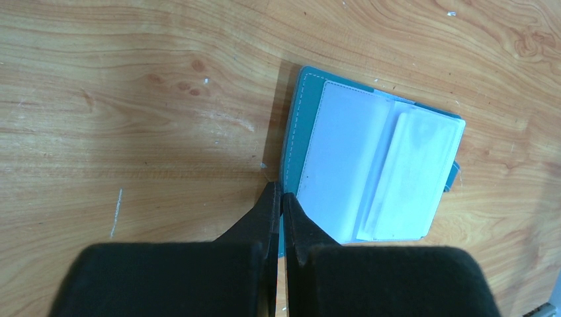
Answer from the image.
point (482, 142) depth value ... 26.3 centimeters
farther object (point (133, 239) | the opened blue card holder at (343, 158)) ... The opened blue card holder at (343, 158)
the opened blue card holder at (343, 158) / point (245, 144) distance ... 5.6 centimeters
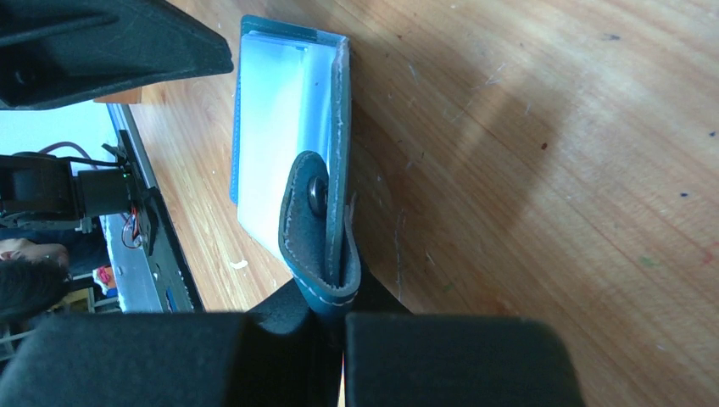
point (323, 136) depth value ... 13.6 centimeters
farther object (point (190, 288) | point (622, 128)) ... Point (190, 288)
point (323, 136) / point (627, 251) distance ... 9.8 centimeters
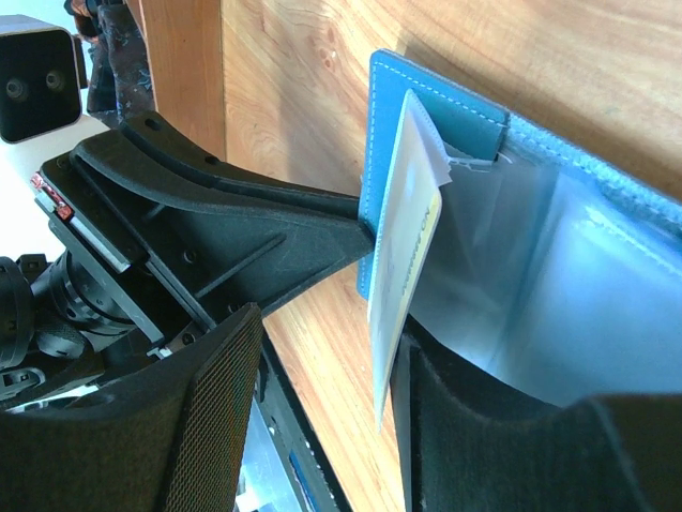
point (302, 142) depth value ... 23.8 centimeters
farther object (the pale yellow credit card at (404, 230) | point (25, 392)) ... Point (25, 392)
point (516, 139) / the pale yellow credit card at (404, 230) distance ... 3.5 centimeters
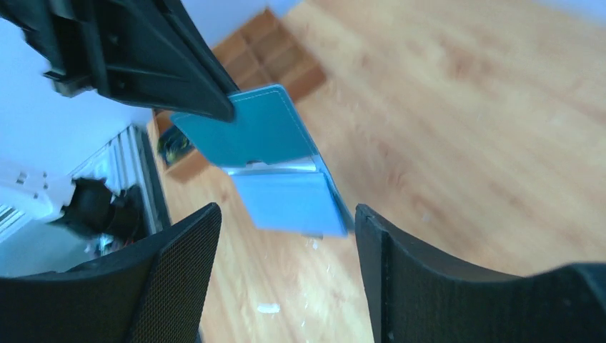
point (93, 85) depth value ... 19.5 centimeters
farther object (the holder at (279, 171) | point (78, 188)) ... Point (78, 188)
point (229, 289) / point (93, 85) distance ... 35.5 centimeters
